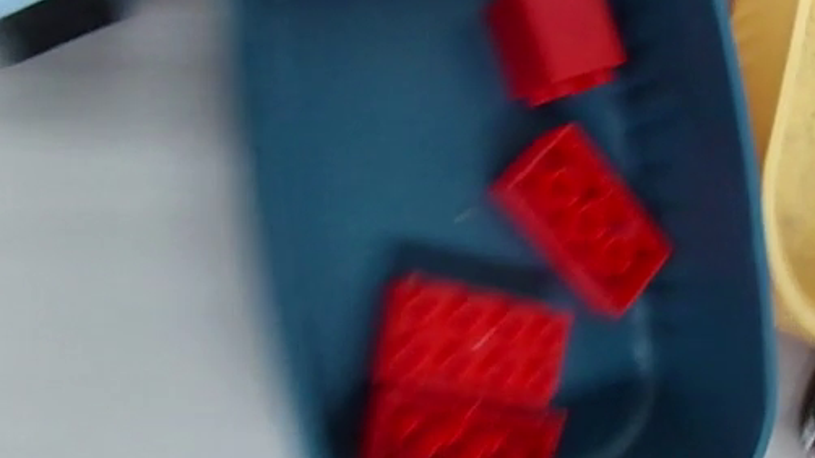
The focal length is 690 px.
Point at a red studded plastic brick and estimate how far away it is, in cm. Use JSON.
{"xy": [559, 192], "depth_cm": 23.8}
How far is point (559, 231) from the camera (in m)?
0.239
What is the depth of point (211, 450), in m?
0.214
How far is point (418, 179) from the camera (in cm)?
23.6
